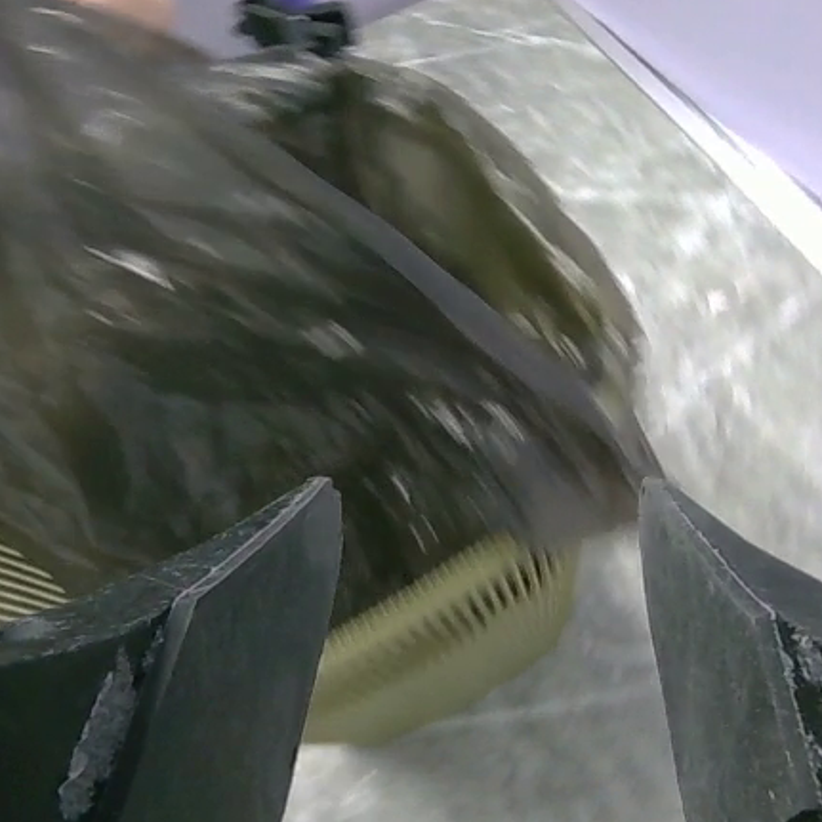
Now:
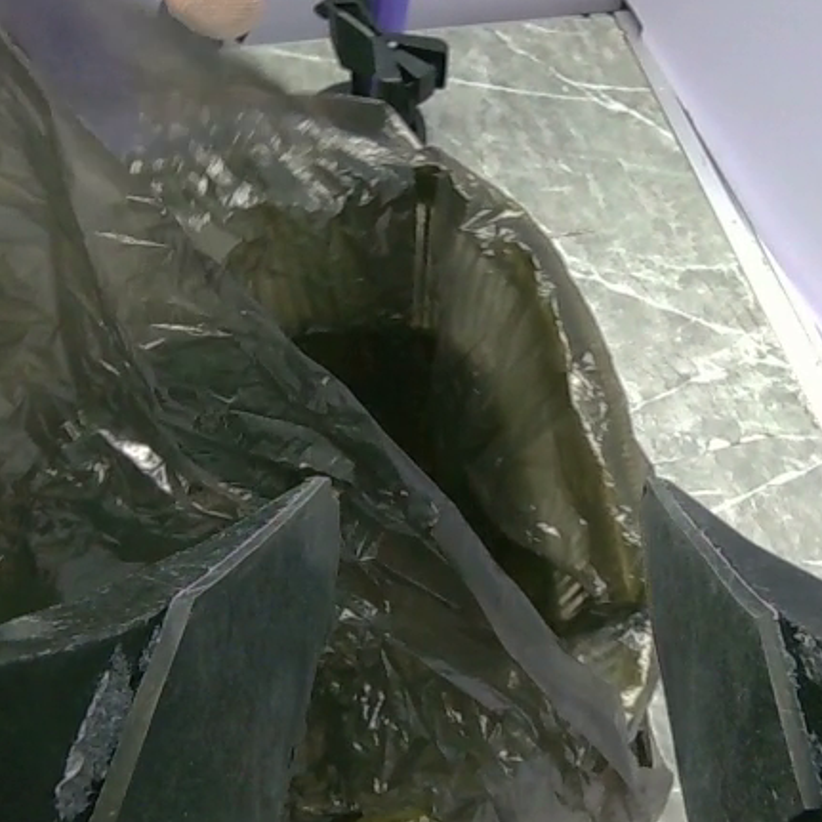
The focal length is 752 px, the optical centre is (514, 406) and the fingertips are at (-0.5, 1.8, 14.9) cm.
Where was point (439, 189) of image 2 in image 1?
[358, 88]
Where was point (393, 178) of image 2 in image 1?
[314, 86]
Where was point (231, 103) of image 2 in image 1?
[157, 61]
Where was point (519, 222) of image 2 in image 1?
[437, 93]
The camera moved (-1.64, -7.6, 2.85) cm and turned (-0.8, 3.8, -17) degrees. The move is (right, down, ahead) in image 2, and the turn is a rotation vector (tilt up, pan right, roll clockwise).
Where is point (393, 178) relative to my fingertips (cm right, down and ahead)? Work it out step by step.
In image 1: (314, 86)
Lens distortion: small
With the camera's turn undone = (314, 86) rotated by (0.8, -3.8, 17) degrees = (366, 15)
Shift in y = 15 - 178 = -163 px
Pixels from centre = 15 - 406 = -391 px
Depth = (focal length * move down - pixels from centre * move ahead) / shift = (752 * (-7.6) - (-391) * 2.85) / (-163) = (-5715.2 - (-1114.35)) / (-163) = -4600.85 / (-163) = 28.2 cm
Right of the camera = (x - centre x) * depth / focal length = (393 - 514) * 28.2 / 752 = -4.5 cm
Down from the camera = (y - centre y) * depth / focal length = (178 - 406) * 28.2 / 752 = -8.5 cm
From the fingertips = (right, down, depth) - fingertips = (-4.5, -8.5, 28.2) - (-0.5, 1.8, 14.9) = (-4.0, -10.3, 13.3) cm
Would the fingertips close on that exact spot? no
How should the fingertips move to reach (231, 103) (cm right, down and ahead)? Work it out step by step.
In image 1: (157, 61)
Lens distortion: small
With the camera's turn undone = (157, 61) rotated by (0.8, -3.8, 17) degrees = (216, -63)
Shift in y = -63 - 103 = -166 px
Pixels from centre = -63 - 406 = -469 px
Depth = (focal length * move down - pixels from centre * move ahead) / shift = (752 * (-7.6) - (-469) * 2.85) / (-166) = (-5715.2 - (-1336.65)) / (-166) = -4378.55 / (-166) = 26.4 cm
Right of the camera = (x - centre x) * depth / focal length = (231 - 514) * 26.4 / 752 = -9.9 cm
Down from the camera = (y - centre y) * depth / focal length = (103 - 406) * 26.4 / 752 = -10.6 cm
From the fingertips = (right, down, depth) - fingertips = (-9.9, -10.6, 26.4) - (-0.5, 1.8, 14.9) = (-9.4, -12.4, 11.5) cm
Would the fingertips close on that exact spot? no
